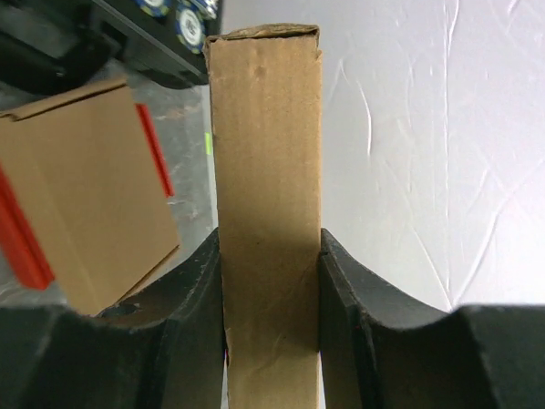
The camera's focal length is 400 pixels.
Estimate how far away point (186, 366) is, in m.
0.072
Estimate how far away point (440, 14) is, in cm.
34.5
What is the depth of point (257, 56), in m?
0.104
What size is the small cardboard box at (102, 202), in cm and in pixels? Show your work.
Real size ≈ 12.7 cm
Edges: (48, 98), (143, 280)
Apparent size = √((143 − 48)² + (280 − 98)²) = 205 px
